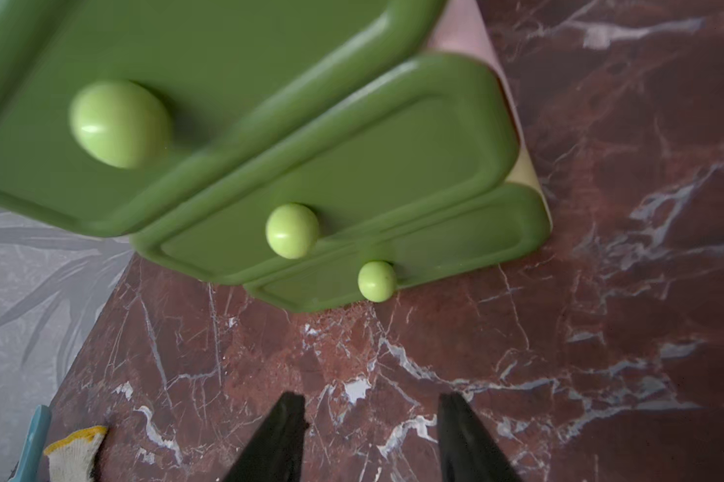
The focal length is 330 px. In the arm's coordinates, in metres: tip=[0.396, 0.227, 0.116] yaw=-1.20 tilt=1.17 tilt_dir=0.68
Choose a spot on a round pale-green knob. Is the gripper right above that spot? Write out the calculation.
Round pale-green knob: pixel (120, 120)
Going straight down, the gripper lands at: (497, 432)
Offset right in the image: about -0.037 m
Offset up in the image: about 0.065 m
Image right, in the arm's axes = (cos(yaw), sin(yaw)) = (cos(-1.20), sin(-1.20)) = (0.362, -0.932)
Image up, in the arm's axes = (-sin(yaw), cos(yaw)) = (0.932, 0.362)
Move = offset right * image right + offset up * image up = -0.037 * (0.362, -0.932) + 0.065 * (0.932, 0.362) = (0.047, 0.058) m
Target = tip + move = (0.396, 0.227) + (0.047, 0.058) = (0.443, 0.285) m
Distance to move = sqrt(0.047^2 + 0.058^2) = 0.075 m
Lined up (within 0.02 m)? 0.075 >= 0.02, so no
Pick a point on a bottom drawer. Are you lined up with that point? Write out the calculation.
Bottom drawer: pixel (492, 228)
Going straight down, the gripper lands at: (497, 432)
Offset right in the image: about 0.030 m
Offset up in the image: about 0.082 m
Image right, in the arm's axes = (cos(yaw), sin(yaw)) = (cos(-1.20), sin(-1.20)) = (0.362, -0.932)
Image up, in the arm's axes = (-sin(yaw), cos(yaw)) = (0.932, 0.362)
Move = offset right * image right + offset up * image up = 0.030 * (0.362, -0.932) + 0.082 * (0.932, 0.362) = (0.087, 0.002) m
Target = tip + move = (0.396, 0.227) + (0.087, 0.002) = (0.483, 0.229) m
Distance to move = sqrt(0.087^2 + 0.002^2) = 0.087 m
Lined up (within 0.02 m)? 0.087 >= 0.02, so no
